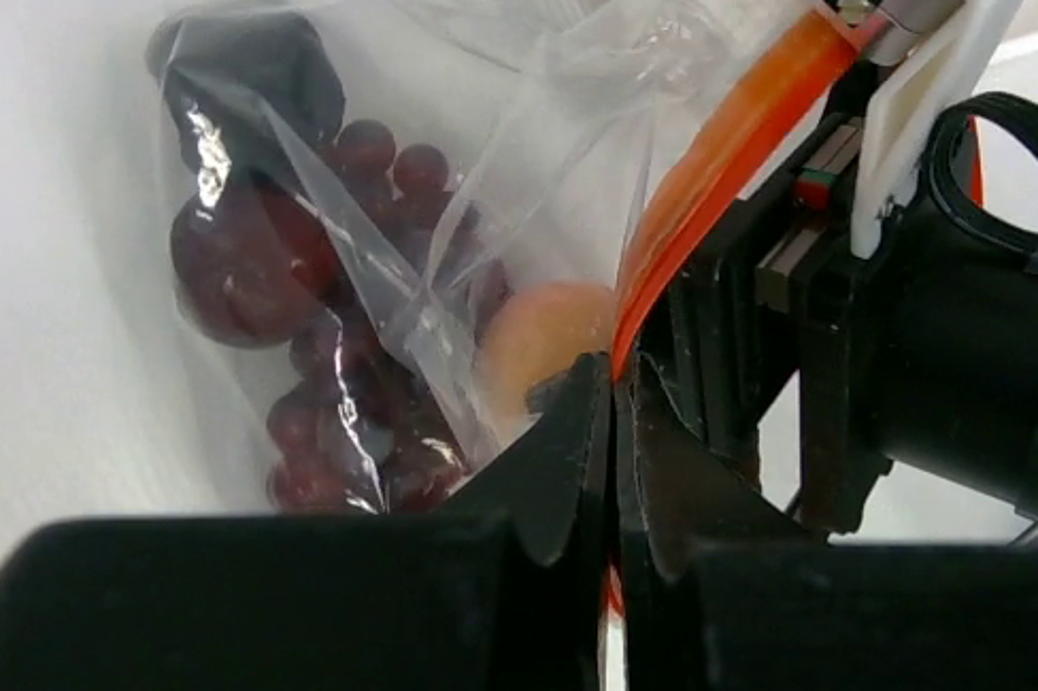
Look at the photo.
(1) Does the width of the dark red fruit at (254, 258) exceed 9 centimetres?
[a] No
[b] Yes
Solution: a
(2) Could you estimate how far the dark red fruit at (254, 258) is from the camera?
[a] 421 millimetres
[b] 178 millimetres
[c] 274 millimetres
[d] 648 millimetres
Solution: c
